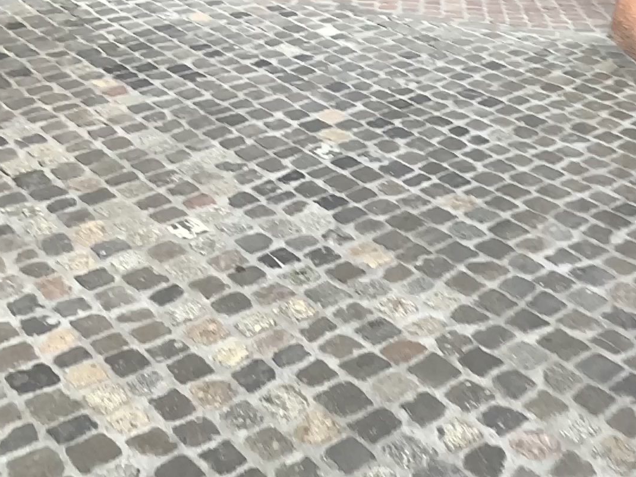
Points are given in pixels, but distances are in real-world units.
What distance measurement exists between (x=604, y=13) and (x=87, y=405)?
3.75 m

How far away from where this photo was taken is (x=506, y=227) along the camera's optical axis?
2834mm

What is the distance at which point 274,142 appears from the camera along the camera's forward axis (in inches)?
131

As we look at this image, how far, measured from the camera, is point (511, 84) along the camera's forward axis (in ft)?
12.8

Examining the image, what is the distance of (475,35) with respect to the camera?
445cm

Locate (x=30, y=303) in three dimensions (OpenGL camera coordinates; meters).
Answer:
(-0.75, -0.17, -2.49)

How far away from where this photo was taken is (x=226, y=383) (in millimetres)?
2216

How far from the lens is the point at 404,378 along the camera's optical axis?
7.33ft

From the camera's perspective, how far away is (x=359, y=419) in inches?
83.2

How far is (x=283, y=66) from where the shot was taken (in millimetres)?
3995

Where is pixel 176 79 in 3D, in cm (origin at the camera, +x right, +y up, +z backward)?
(-57, 64, -384)

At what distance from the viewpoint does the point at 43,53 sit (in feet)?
13.4

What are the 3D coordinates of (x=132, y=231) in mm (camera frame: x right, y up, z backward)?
(-546, 20, -2807)

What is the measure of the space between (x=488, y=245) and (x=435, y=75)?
4.66 feet
